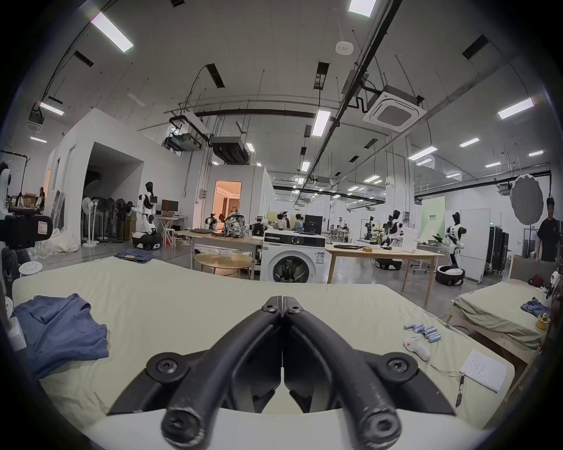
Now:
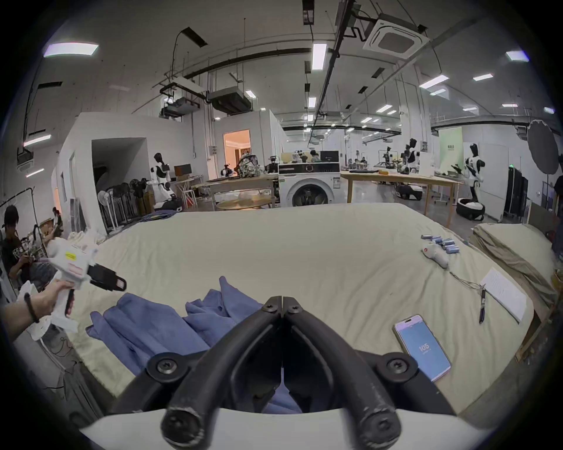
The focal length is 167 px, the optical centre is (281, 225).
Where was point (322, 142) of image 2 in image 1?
[308, 205]
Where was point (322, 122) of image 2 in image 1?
[311, 186]
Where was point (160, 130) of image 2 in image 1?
[159, 159]
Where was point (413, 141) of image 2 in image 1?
[396, 212]
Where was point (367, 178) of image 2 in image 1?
[351, 254]
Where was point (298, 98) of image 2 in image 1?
[293, 160]
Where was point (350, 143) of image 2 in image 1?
[334, 209]
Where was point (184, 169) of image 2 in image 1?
[171, 205]
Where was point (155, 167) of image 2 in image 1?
[144, 196]
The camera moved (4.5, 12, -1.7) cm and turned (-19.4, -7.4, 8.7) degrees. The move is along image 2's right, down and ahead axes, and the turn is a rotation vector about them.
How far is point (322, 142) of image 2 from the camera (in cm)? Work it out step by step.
Same point in image 1: (308, 205)
Lens distortion: too large to triangulate
Depth by eye ≈ 743.3 cm
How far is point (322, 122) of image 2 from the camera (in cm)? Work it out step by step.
Same point in image 1: (311, 186)
Lens distortion: too large to triangulate
Depth by eye ≈ 746.9 cm
